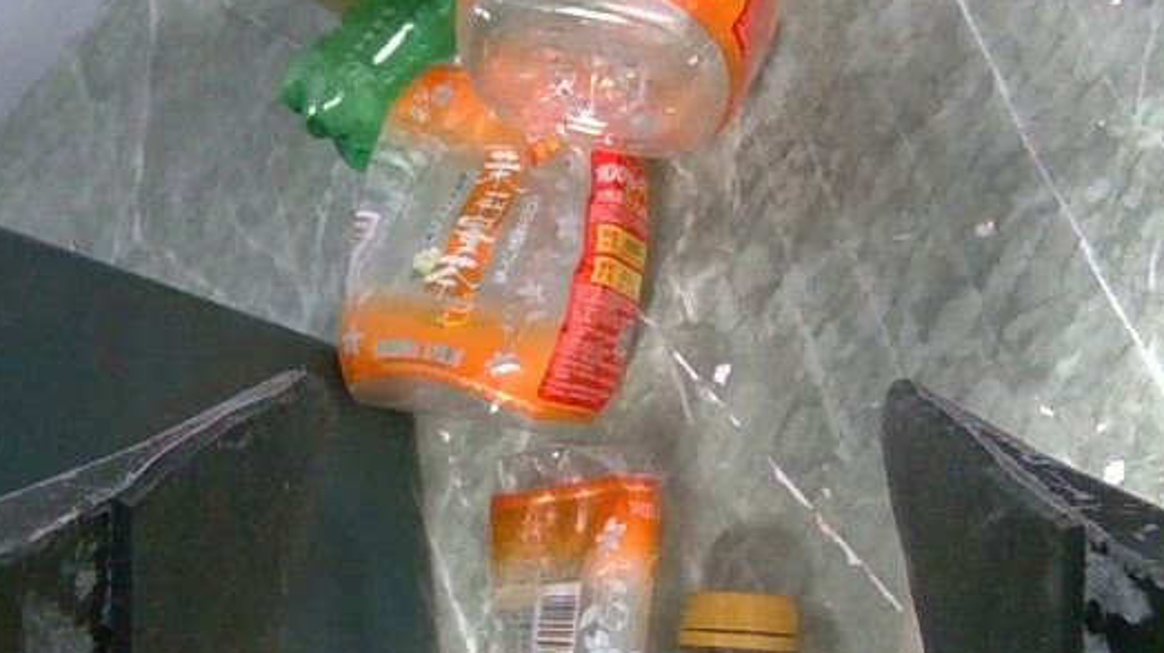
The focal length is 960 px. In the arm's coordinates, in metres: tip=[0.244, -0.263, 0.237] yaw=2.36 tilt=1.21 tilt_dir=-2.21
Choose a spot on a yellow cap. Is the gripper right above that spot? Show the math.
Yellow cap: pixel (740, 623)
Where the gripper would land: (846, 497)
Offset right in the picture: about -0.031 m
Offset up in the picture: about -0.042 m
Picture right, in the arm's axes = (cos(yaw), sin(yaw)) = (cos(2.36), sin(2.36)) = (-0.710, 0.704)
Picture up, in the arm's axes = (-sin(yaw), cos(yaw)) = (-0.704, -0.710)
Move = offset right * picture right + offset up * picture up = -0.031 * (-0.710, 0.704) + (-0.042) * (-0.704, -0.710) = (0.052, 0.008) m
Goal = tip + move = (0.244, -0.263) + (0.052, 0.008) = (0.296, -0.255) m
Length of the move = sqrt(0.052^2 + 0.008^2) = 0.053 m
Lined up (within 0.02 m)? 0.053 >= 0.02, so no
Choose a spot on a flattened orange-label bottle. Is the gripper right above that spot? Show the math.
Flattened orange-label bottle: pixel (569, 634)
Where the gripper would land: (846, 497)
Offset right in the picture: about -0.086 m
Offset up in the picture: about -0.046 m
Picture right, in the arm's axes = (cos(yaw), sin(yaw)) = (cos(2.36), sin(2.36)) = (-0.710, 0.704)
Picture up, in the arm's axes = (-sin(yaw), cos(yaw)) = (-0.704, -0.710)
Move = offset right * picture right + offset up * picture up = -0.086 * (-0.710, 0.704) + (-0.046) * (-0.704, -0.710) = (0.093, -0.028) m
Goal = tip + move = (0.244, -0.263) + (0.093, -0.028) = (0.337, -0.291) m
Length of the move = sqrt(0.093^2 + (-0.028)^2) = 0.097 m
Lined up (within 0.02 m)? 0.097 >= 0.02, so no
